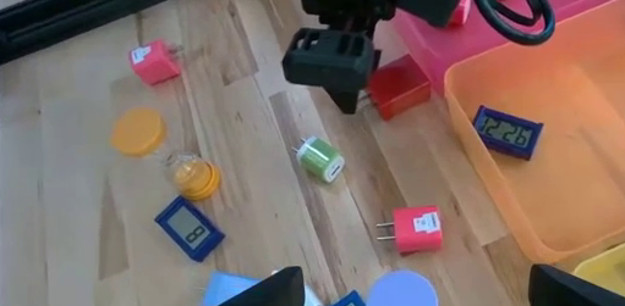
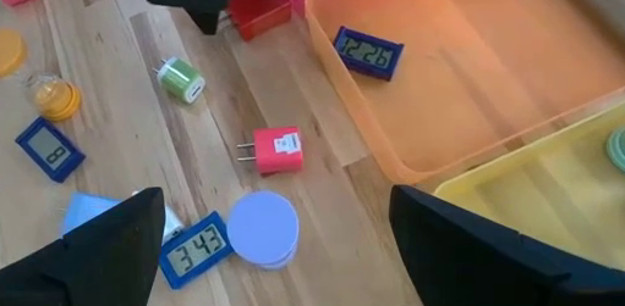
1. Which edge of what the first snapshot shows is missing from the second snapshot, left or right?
Left.
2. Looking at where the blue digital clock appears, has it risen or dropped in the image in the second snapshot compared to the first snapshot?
Risen.
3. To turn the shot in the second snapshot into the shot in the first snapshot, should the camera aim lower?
No.
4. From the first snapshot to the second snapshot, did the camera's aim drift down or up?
Down.
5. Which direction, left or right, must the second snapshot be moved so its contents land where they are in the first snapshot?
Right.
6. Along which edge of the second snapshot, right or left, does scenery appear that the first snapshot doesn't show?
Right.
